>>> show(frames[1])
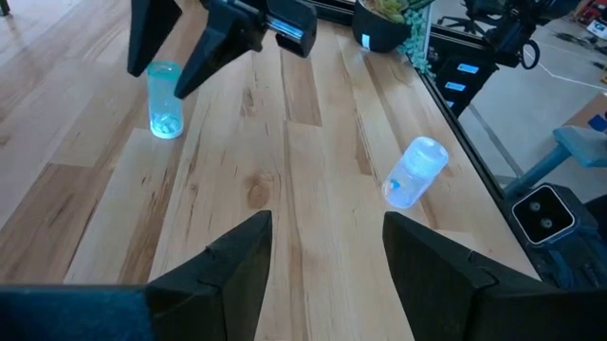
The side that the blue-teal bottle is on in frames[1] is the right.
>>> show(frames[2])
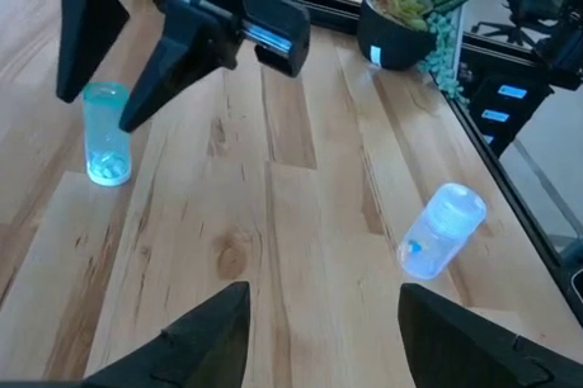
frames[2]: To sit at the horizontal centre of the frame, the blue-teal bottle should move left.
